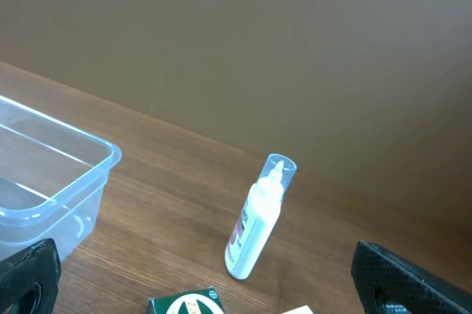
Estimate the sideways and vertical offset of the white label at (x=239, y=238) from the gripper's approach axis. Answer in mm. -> You'd move 25 mm to the right and 154 mm down.
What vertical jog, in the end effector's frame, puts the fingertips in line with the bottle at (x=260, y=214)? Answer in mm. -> The up/down offset of the bottle at (x=260, y=214) from the tool axis, in the gripper's own frame, is 114 mm down.
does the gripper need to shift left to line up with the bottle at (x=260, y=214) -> No
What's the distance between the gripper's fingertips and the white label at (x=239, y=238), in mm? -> About 239 mm.
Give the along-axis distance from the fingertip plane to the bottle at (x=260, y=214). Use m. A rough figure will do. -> 0.17 m ahead.
